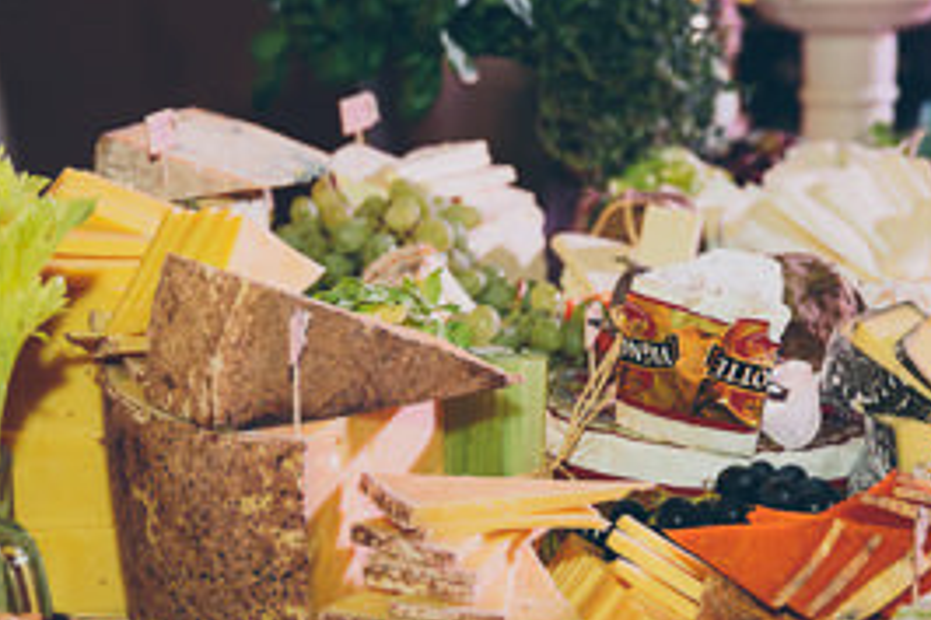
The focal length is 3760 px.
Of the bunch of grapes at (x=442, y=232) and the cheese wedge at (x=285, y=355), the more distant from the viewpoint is the bunch of grapes.
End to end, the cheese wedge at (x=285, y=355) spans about 19 cm.
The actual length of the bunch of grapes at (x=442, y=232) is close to 20 cm.
